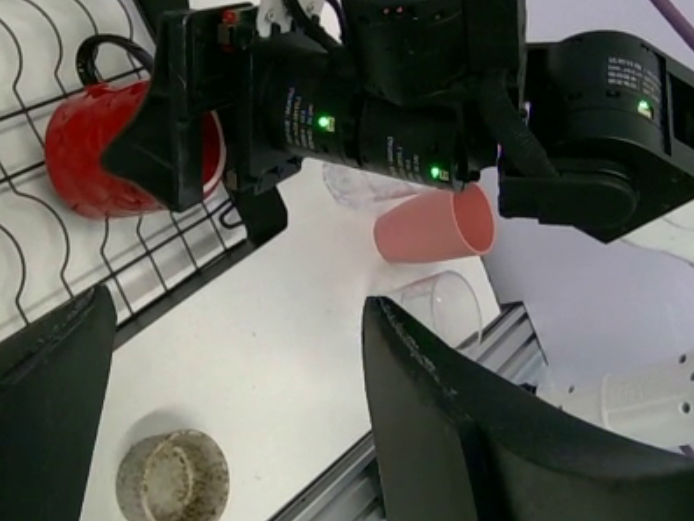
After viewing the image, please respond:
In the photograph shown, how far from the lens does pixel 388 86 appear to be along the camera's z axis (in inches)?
11.10

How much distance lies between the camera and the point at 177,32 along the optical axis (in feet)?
1.02

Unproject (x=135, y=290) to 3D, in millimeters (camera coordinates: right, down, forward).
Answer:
(-158, 22, 502)

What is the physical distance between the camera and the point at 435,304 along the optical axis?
674 mm

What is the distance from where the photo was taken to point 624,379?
552mm

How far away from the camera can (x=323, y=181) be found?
696 millimetres

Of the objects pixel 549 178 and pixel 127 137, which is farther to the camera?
pixel 127 137

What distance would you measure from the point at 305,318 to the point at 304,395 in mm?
70

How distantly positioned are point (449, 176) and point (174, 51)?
0.14 meters

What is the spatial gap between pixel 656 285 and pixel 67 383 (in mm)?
832

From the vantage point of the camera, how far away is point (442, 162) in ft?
1.02

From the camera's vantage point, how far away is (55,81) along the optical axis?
1.562ft

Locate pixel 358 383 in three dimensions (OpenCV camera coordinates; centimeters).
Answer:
(0.9, 11.4, 65.3)

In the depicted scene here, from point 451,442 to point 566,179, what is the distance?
0.22 meters

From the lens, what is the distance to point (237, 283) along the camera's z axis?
0.58m

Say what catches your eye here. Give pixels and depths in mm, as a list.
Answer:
- pink tumbler (439, 225): 680 mm

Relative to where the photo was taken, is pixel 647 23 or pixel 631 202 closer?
pixel 631 202

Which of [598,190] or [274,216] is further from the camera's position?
[274,216]
